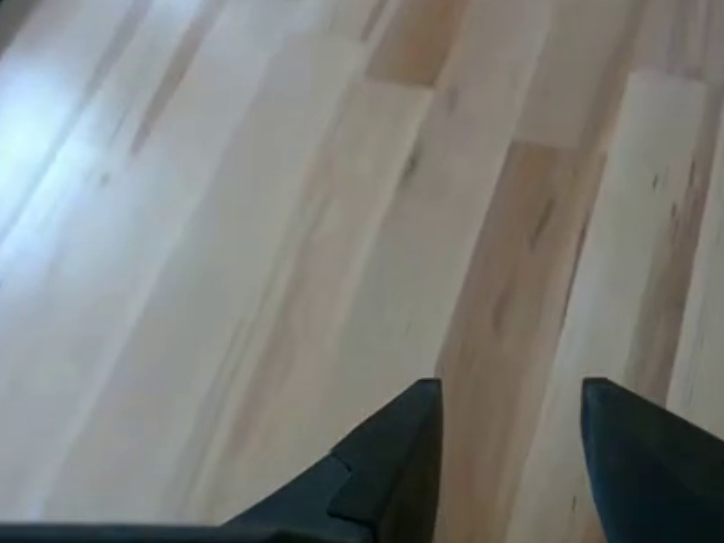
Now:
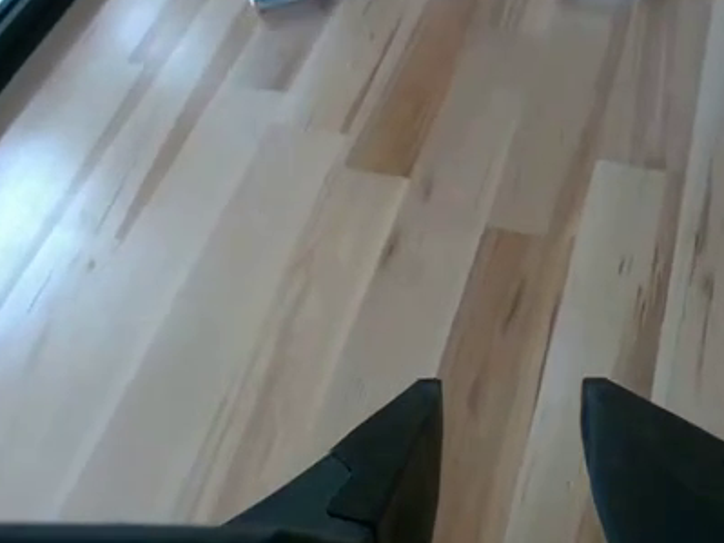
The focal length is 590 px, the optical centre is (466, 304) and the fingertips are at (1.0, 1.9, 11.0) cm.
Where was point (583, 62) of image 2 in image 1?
out of view
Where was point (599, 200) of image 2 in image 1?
[634, 114]
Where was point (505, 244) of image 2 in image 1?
[533, 158]
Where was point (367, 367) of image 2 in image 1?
[390, 286]
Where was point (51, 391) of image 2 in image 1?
[68, 310]
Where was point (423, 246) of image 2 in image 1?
[447, 159]
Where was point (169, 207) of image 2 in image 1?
[182, 122]
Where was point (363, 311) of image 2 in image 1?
[385, 227]
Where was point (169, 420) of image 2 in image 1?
[187, 341]
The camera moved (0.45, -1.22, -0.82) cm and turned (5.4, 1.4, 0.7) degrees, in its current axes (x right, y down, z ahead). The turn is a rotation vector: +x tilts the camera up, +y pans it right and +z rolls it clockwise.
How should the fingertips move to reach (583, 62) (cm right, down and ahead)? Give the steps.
Match in image 1: out of view, so can't triangulate
Estimated depth ~ 32.2 cm
Right of the camera = (x - centre x) * depth / focal length = (583 - 466) * 32.2 / 590 = 6.4 cm
Down from the camera = (y - centre y) * depth / focal length = (62 - 304) * 32.2 / 590 = -13.2 cm
Offset = (right, down, depth) - fingertips = (6.4, -13.2, 32.2) - (1.0, 1.9, 11.0) = (5.4, -15.1, 21.2) cm
Between the fingers? no
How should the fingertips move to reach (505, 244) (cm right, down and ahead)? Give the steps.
Match in image 1: (533, 158)
Lens distortion: small
Corrected for the turn = (533, 158) rotated by (-5.4, -1.4, -0.7) degrees = (516, 215)
Parallax in y = 215 - 244 = -29 px
Pixels from centre = 215 - 304 = -89 px
Depth = (focal length * move down - pixels from centre * move ahead) / parallax = (590 * (-1.22) - (-89) * (-0.82)) / (-29) = (-719.8 - 72.98) / (-29) = -792.78 / (-29) = 27.3 cm
Right of the camera = (x - centre x) * depth / focal length = (505 - 466) * 27.3 / 590 = 1.8 cm
Down from the camera = (y - centre y) * depth / focal length = (244 - 304) * 27.3 / 590 = -2.8 cm
Offset = (right, down, depth) - fingertips = (1.8, -2.8, 27.3) - (1.0, 1.9, 11.0) = (0.8, -4.7, 16.3) cm
Between the fingers? no
